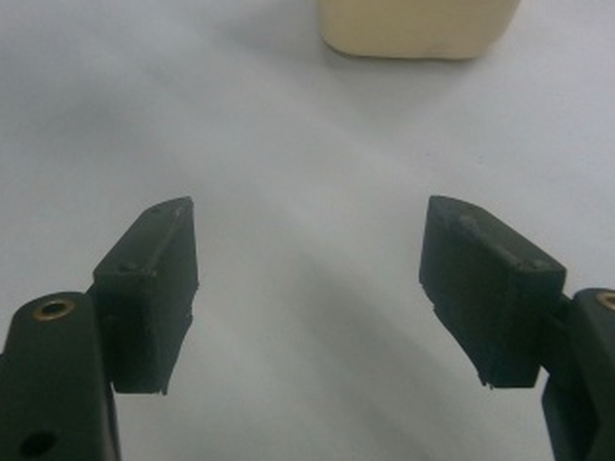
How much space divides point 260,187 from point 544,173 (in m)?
0.11

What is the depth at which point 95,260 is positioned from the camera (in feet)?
0.50

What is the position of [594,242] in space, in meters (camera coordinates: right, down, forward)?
(0.100, 0.004, 0.152)

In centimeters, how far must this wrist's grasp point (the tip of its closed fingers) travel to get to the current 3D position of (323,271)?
3.7

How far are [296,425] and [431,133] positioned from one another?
0.12 meters

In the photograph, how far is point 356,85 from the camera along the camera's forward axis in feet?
0.62

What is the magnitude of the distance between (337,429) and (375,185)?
0.09 m

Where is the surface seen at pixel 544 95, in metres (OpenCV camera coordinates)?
(0.100, -0.058, 0.183)

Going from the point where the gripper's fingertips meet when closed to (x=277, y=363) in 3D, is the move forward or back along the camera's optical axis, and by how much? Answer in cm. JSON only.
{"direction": "forward", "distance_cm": 2.1}

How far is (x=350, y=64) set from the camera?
19.5 centimetres

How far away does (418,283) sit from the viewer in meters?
0.15

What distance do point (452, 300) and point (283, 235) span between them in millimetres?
74

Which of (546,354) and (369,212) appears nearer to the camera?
(546,354)

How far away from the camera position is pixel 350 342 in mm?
137

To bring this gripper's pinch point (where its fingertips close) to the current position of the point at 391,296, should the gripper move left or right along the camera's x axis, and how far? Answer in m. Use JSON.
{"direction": "right", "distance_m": 0.027}

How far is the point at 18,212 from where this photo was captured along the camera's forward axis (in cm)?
16.2

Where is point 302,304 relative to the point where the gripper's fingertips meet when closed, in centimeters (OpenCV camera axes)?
(-0.3, 1.9, 3.0)

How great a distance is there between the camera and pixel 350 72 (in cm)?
19.3

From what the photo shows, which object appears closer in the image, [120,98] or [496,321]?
[496,321]

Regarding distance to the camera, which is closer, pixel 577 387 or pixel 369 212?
pixel 577 387

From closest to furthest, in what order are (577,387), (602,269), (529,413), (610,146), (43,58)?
(577,387) → (529,413) → (602,269) → (610,146) → (43,58)

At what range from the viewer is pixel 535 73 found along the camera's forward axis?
0.19 metres

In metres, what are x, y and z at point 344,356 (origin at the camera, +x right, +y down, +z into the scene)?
(0.012, 0.040, 0.135)

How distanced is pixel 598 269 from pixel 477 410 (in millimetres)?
65

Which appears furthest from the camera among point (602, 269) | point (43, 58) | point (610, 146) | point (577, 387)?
point (43, 58)

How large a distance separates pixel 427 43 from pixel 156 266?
15.6 cm

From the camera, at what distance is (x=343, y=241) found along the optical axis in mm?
154
